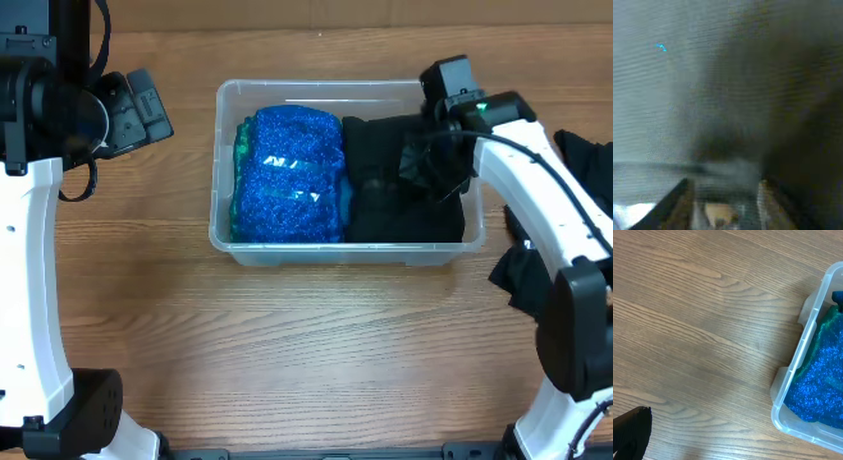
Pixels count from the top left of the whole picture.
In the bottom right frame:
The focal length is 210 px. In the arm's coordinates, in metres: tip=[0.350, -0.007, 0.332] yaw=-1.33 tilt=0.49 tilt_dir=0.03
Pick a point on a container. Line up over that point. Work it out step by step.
Container: at (779, 416)
Going straight down, the gripper lands at: (731, 365)
Offset right in the picture ≈ 0.072 m
Offset up in the picture ≈ -0.068 m
Picture right, in the arm's axes = (cos(yaw), sin(yaw)) = (cos(-1.33), sin(-1.33)) = (0.238, -0.971)
Picture up, in the arm's axes = (-sin(yaw), cos(yaw)) = (0.971, 0.238)
Move = offset right × picture right + offset up × picture up = 0.072 × (0.238, -0.971) + (-0.068) × (0.971, 0.238) = (-0.049, -0.086) m
New position = tip + move = (0.350, -0.007) + (-0.049, -0.086) = (0.301, -0.093) m
Length of the move = √((-0.049)² + (-0.086)²) = 0.099 m
Lined up before the move (within 0.02 m)? 0.099 ≥ 0.02, so no
